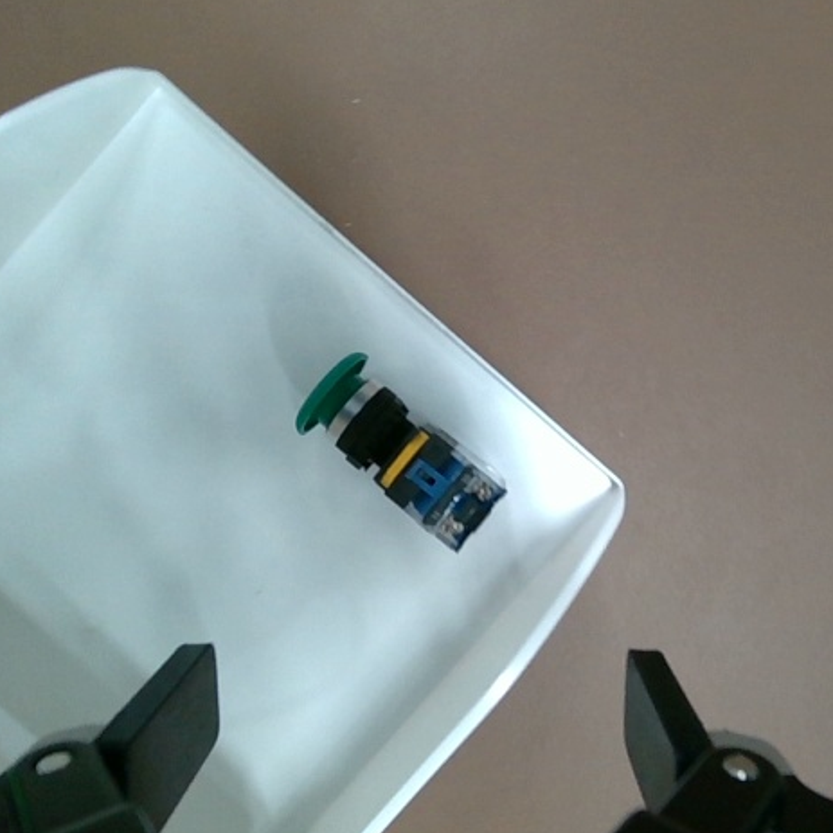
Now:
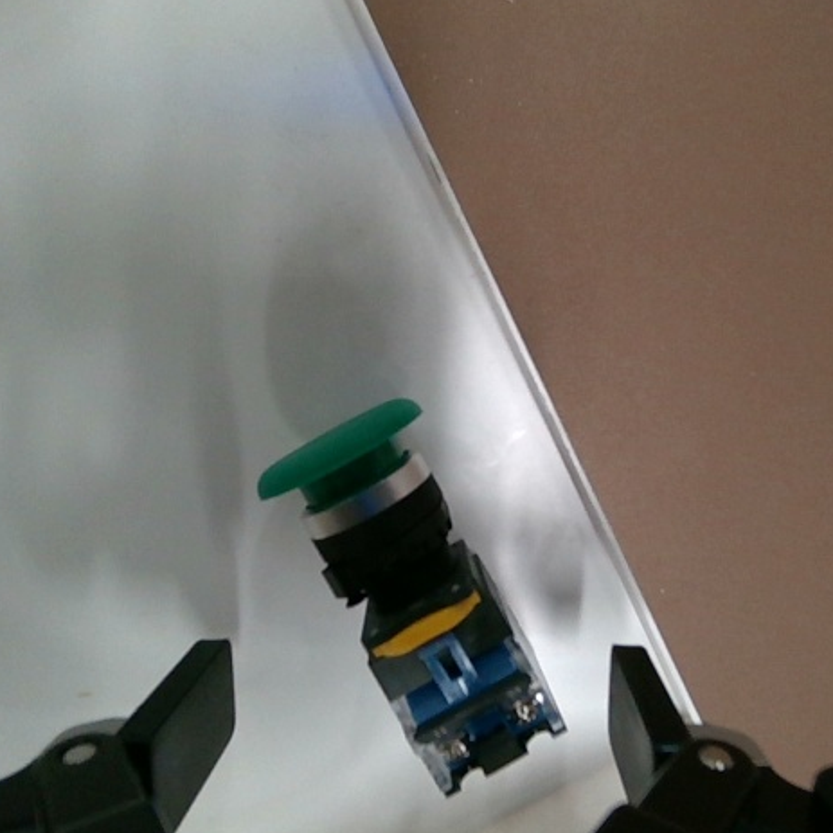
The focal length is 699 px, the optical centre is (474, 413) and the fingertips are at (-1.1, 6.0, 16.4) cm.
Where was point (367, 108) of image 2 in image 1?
[281, 211]
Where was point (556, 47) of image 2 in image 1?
[400, 115]
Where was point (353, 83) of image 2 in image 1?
[268, 201]
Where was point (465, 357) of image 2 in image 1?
[387, 321]
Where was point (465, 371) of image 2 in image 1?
[390, 329]
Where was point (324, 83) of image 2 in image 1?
[254, 208]
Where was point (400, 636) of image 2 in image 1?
[390, 469]
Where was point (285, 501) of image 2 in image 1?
[314, 431]
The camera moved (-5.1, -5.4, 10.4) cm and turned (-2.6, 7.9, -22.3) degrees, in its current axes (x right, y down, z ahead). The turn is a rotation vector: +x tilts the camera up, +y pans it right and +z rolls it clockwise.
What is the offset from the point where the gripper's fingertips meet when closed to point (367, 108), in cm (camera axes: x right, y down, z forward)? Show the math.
Match in image 1: (281, 211)
Lens distortion: small
Corrected for the turn = (281, 211) rotated by (2.6, -7.9, 22.3) degrees = (276, 87)
Parallax in x = 276 - 367 = -91 px
Pixels from centre = 276 - 474 = -198 px
Depth = (focal length * move right - pixels from centre * move ahead) / parallax = (699 * (-5.1) - (-198) * 10.4) / (-91) = (-3564.9 - (-2059.2)) / (-91) = -1505.7 / (-91) = 16.5 cm
Right of the camera = (x - centre x) * depth / focal length = (367 - 474) * 16.5 / 699 = -2.5 cm
Down from the camera = (y - centre y) * depth / focal length = (108 - 413) * 16.5 / 699 = -7.2 cm
Offset = (right, down, depth) - fingertips = (-2.5, -7.2, 16.5) - (-1.1, 6.0, 16.4) = (-1.4, -13.2, 0.1) cm
Between the fingers? no
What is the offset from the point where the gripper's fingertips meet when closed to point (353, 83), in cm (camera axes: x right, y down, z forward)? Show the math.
Match in image 1: (268, 201)
Lens distortion: small
Corrected for the turn = (268, 201) rotated by (2.6, -7.9, 22.3) degrees = (267, 71)
Parallax in x = 267 - 353 = -86 px
Pixels from centre = 267 - 474 = -207 px
Depth = (focal length * move right - pixels from centre * move ahead) / parallax = (699 * (-5.1) - (-207) * 10.4) / (-86) = (-3564.9 - (-2152.8)) / (-86) = -1412.1 / (-86) = 16.4 cm
Right of the camera = (x - centre x) * depth / focal length = (353 - 474) * 16.4 / 699 = -2.8 cm
Down from the camera = (y - centre y) * depth / focal length = (83 - 413) * 16.4 / 699 = -7.7 cm
Offset = (right, down, depth) - fingertips = (-2.8, -7.7, 16.4) - (-1.1, 6.0, 16.4) = (-1.7, -13.7, 0.0) cm
Between the fingers? no
